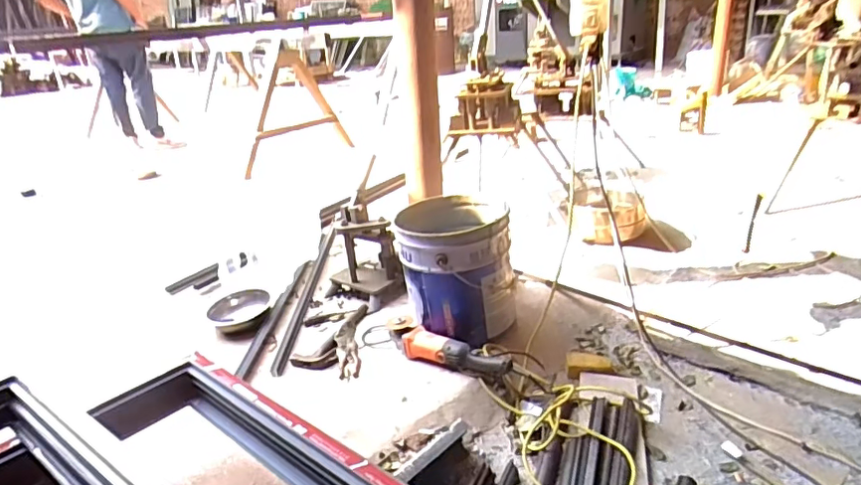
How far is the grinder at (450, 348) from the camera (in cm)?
131.0
